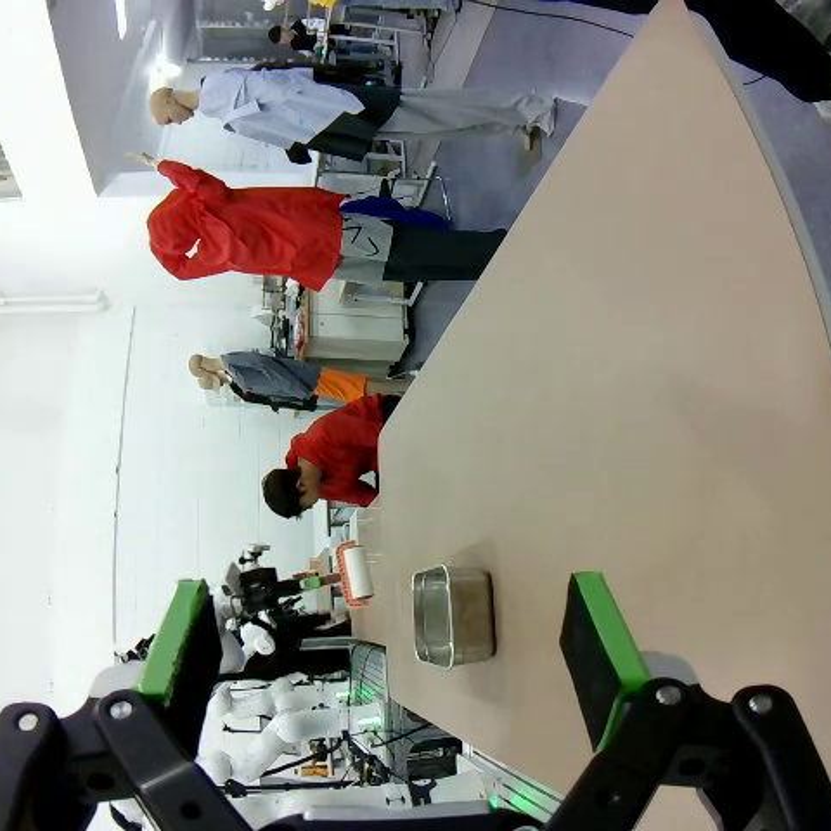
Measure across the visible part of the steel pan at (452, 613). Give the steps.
True size ≈ 11.8 cm
Edge pixels: (451, 564), (456, 664)
Apparent size = √((456 - 451)² + (664 - 564)²) = 100 px
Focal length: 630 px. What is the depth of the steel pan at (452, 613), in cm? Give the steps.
Depth = focal length × true size / apparent size = 630 × 11.8 / 100 = 74.3 cm
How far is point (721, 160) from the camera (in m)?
0.343
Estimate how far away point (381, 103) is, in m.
2.210
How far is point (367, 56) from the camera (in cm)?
454.8
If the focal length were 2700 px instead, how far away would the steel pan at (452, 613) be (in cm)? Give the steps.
Depth = focal length × true size / apparent size = 2700 × 11.8 / 100 = 318.6 cm
